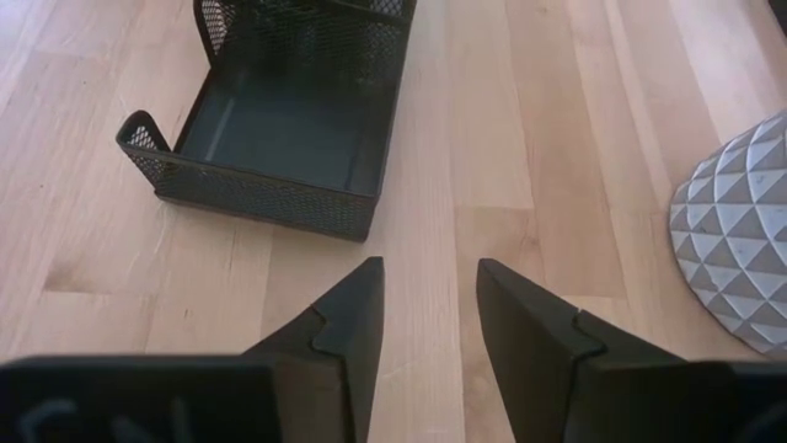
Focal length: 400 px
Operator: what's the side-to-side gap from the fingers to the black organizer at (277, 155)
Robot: Should be 7cm to the left.
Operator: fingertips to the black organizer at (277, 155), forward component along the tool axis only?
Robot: I'd say 11cm.
